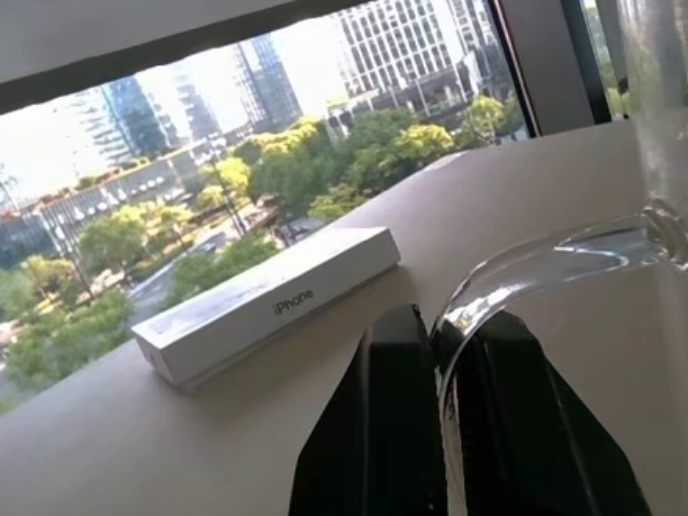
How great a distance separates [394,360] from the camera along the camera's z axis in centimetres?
7.6

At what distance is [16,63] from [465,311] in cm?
58.4

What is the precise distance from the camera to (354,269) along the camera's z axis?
0.417 m

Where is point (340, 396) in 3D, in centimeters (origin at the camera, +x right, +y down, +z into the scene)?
(0.0, 1.6, 7.4)

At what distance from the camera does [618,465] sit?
6.5 cm

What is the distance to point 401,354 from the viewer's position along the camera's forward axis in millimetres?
77

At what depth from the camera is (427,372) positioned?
0.074 m

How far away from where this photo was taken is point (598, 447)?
6.6 centimetres

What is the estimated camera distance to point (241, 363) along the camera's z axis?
0.366 m

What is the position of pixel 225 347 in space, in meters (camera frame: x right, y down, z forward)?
(-0.072, 0.055, 0.388)

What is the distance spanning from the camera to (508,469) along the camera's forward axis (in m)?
0.063

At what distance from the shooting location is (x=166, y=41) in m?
0.649

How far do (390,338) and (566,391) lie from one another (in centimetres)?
2.2

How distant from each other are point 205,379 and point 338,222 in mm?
242

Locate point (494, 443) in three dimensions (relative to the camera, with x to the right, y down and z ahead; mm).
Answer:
(17, 20, 68)
